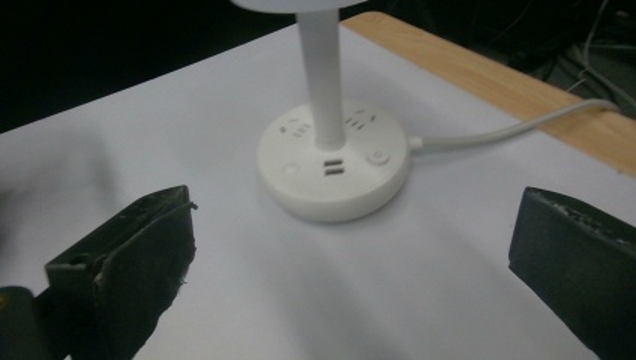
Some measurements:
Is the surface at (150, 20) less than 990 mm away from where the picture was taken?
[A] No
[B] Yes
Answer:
[B]
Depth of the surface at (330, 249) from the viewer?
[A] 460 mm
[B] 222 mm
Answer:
[B]
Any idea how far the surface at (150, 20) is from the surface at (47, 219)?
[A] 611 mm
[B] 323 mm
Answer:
[B]
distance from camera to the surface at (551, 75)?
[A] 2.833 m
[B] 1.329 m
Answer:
[B]
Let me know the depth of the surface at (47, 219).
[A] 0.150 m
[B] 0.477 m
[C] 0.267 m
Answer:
[C]
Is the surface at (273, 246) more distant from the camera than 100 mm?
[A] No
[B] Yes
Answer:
[B]
